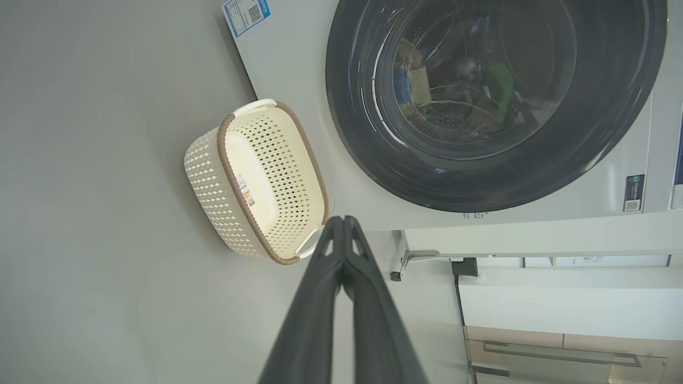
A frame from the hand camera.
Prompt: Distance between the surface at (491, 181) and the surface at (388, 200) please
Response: 19.5 cm

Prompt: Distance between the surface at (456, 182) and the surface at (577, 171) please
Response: 17.4 cm

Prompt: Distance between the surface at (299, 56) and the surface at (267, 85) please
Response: 9.9 cm

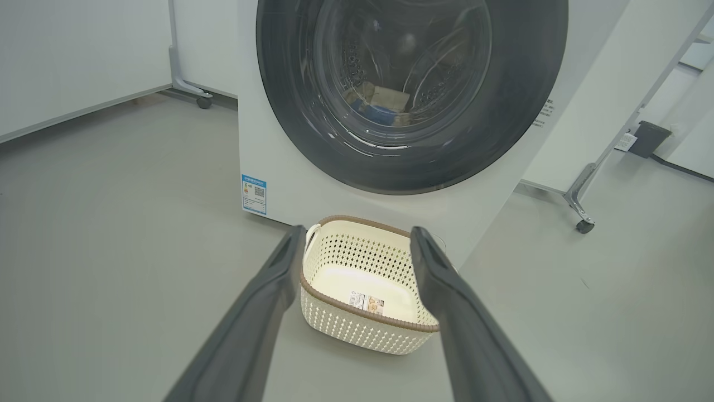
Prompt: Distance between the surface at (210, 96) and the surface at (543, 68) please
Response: 134.0 cm

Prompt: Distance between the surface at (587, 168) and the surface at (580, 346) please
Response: 79.5 cm

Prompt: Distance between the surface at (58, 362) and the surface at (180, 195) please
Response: 44.4 cm

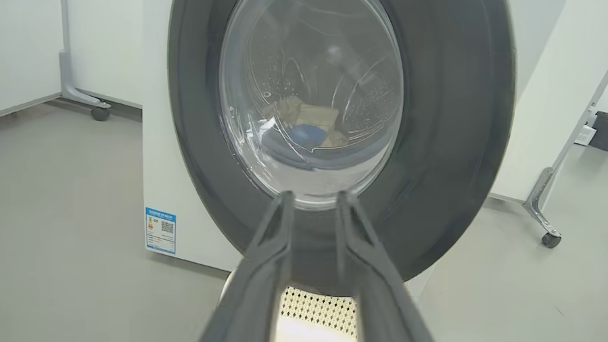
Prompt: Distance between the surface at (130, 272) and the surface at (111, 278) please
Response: 3.5 cm

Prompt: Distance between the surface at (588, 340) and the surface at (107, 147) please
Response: 146.0 cm

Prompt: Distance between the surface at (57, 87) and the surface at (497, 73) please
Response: 143.5 cm

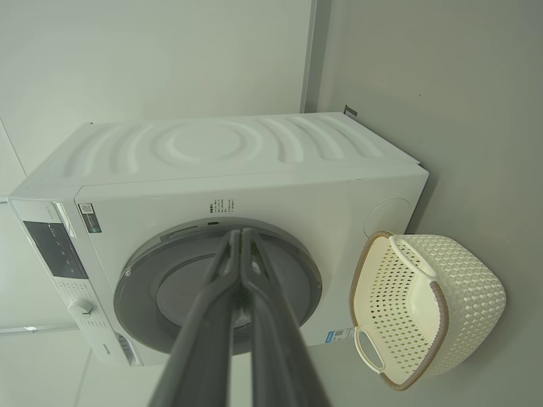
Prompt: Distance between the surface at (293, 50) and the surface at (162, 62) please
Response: 39.6 cm

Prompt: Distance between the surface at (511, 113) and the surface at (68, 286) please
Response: 68.8 cm

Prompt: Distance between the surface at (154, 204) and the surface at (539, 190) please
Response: 46.5 cm

